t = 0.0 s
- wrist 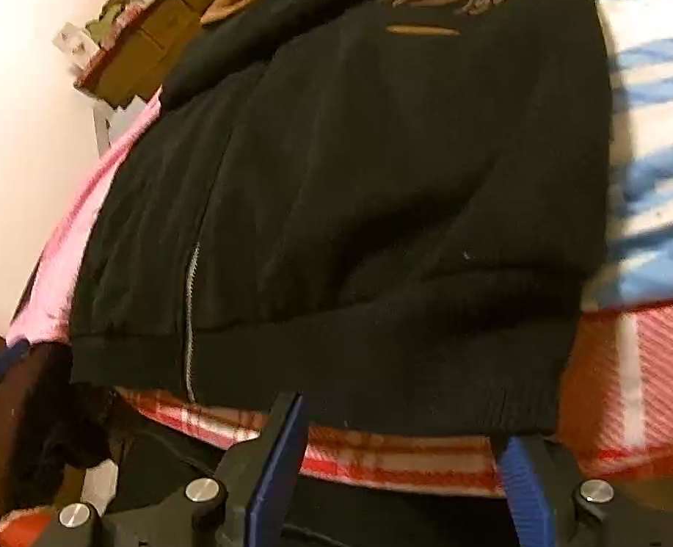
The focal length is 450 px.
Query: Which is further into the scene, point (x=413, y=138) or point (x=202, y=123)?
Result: point (x=202, y=123)
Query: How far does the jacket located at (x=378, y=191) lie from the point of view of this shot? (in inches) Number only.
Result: 6.2
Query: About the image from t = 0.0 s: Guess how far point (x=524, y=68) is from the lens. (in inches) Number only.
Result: 5.4
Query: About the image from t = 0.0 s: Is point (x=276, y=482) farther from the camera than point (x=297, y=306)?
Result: nope
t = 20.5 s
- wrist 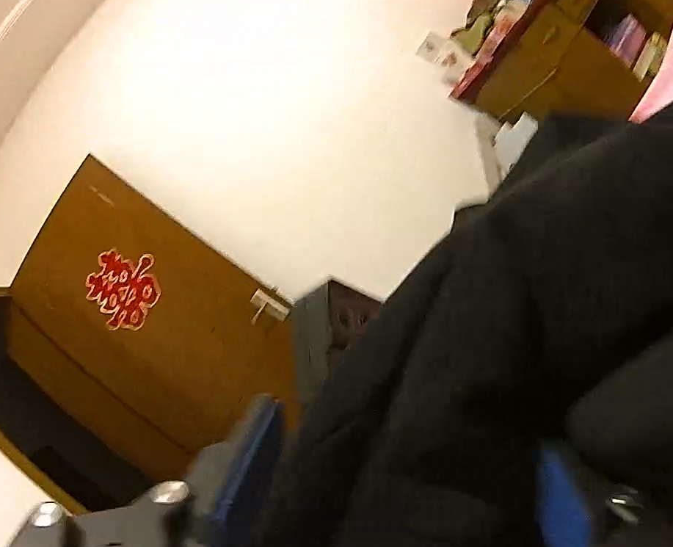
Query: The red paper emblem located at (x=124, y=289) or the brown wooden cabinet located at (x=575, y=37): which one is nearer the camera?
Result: brown wooden cabinet
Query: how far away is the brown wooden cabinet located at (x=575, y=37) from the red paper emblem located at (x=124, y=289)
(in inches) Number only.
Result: 80.6
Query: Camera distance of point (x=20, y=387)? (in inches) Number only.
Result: 70.4
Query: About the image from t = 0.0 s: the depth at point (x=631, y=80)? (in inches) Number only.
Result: 4.8
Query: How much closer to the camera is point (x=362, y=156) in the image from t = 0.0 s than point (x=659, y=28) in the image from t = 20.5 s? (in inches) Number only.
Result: 48.8
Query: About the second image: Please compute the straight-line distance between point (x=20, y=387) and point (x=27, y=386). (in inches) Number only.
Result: 1.9
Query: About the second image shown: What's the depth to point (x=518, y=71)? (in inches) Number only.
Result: 57.2
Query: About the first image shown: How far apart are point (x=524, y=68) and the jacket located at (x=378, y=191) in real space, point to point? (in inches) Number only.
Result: 2.7
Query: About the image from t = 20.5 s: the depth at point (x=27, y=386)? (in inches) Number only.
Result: 70.5
